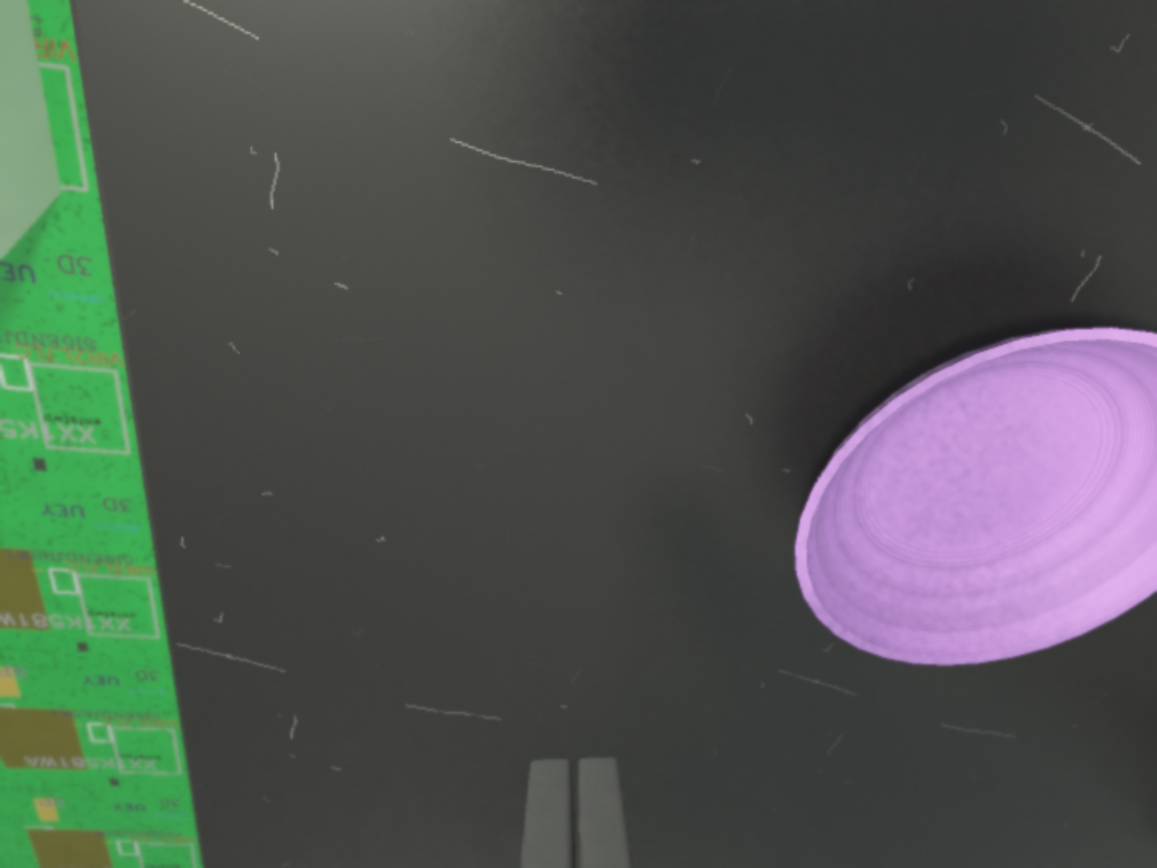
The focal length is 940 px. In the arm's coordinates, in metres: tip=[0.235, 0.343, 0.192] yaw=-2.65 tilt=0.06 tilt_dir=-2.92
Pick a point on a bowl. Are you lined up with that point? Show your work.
Bowl: pixel (992, 502)
Spot straight below the gripper: (533, 258)
Error right in the image ≈ 0.135 m
Error up in the image ≈ -0.089 m
Image right, in the arm's axes = (cos(yaw), sin(yaw)) = (cos(-2.65), sin(-2.65)) = (-0.882, -0.472)
Image up, in the arm's axes = (-sin(yaw), cos(yaw)) = (0.472, -0.882)
Move = error right * image right + error up * image up = 0.135 * (-0.882, -0.472) + (-0.089) * (0.472, -0.882) = (-0.161, 0.015) m
Goal = tip + move = (0.235, 0.343) + (-0.161, 0.015) = (0.074, 0.358) m
Length of the move = sqrt((-0.161)^2 + 0.015^2) = 0.162 m
Lined up (within 0.02 m)? 0.162 >= 0.02, so no
